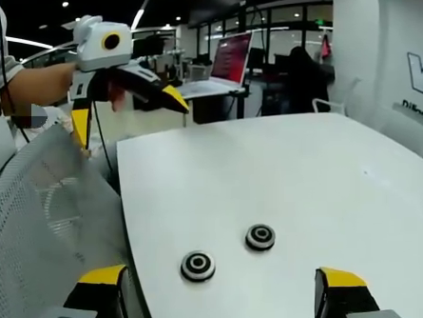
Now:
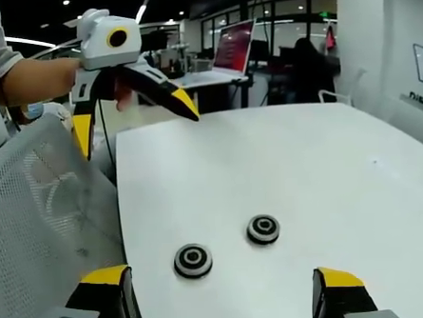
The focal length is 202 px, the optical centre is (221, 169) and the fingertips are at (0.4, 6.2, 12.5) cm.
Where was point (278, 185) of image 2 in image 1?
[273, 195]
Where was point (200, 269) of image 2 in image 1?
[205, 274]
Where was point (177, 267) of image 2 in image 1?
[183, 271]
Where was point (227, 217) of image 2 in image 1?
[225, 224]
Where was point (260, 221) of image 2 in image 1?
[258, 230]
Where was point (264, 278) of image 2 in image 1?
[262, 281]
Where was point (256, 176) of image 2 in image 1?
[252, 186]
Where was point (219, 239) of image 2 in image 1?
[219, 245]
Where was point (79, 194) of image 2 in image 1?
[80, 199]
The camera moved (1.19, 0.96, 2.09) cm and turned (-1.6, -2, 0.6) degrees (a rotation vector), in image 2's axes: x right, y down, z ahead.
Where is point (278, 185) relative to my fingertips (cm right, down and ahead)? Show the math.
Same point in image 1: (273, 195)
Lens distortion: small
With the camera's turn undone = (273, 195) rotated by (1.6, 2, -0.6) degrees = (281, 189)
Parallax in y = 189 − 185 = 4 px, too small to triangulate
Depth by eye ≈ 34.5 cm
Right of the camera ≈ 9.9 cm
Down from the camera ≈ 2.7 cm
Offset = (right, down, depth) − fingertips = (9.9, 2.7, 34.5) − (0.4, 6.2, 12.5) = (9.5, -3.5, 22.0) cm
Between the fingers? no
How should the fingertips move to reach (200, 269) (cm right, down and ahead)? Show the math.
Same point in image 1: (205, 274)
Lens distortion: large, but it has little effect on this depth
With the camera's turn undone = (205, 274) rotated by (1.6, 2, -0.6) degrees = (213, 267)
Parallax in x = 213 − 200 = 13 px
Pixels from centre = 213 − 221 = -8 px
Depth = (focal length × move right − pixels from centre × move ahead) / parallax = (202 × 1.19 − (-8) × 2.09) / 13 = (240.38 − (-16.72)) / 13 = 257.1 / 13 = 19.8 cm
Right of the camera ≈ -2.3 cm
Down from the camera ≈ 10.8 cm
Offset = (right, down, depth) − fingertips = (-2.3, 10.8, 19.8) − (0.4, 6.2, 12.5) = (-2.7, 4.6, 7.3) cm
Between the fingers? no
